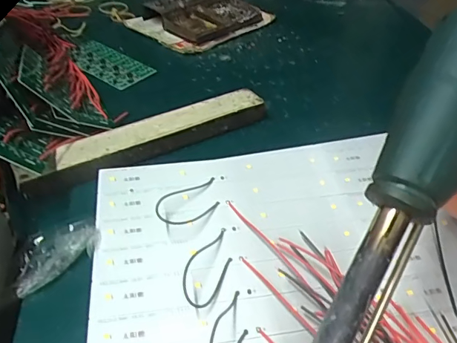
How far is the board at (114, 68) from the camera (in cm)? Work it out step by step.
Opposite edges: (74, 48), (142, 80)
Actual size ~ 7.8 cm
Size in pixels = sqrt((142 - 74)**2 + (80 - 48)**2) = 75 px
Focal length ~ 430 px
Distance = focal length * actual size / size in pixels = 430 * 7.8 / 75 = 44.7 cm
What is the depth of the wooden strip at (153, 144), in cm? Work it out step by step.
Opposite edges: (19, 184), (260, 98)
Actual size ~ 20.0 cm
Size in pixels = sqrt((260 - 19)**2 + (184 - 98)**2) = 256 px
Distance = focal length * actual size / size in pixels = 430 * 20.0 / 256 = 33.6 cm
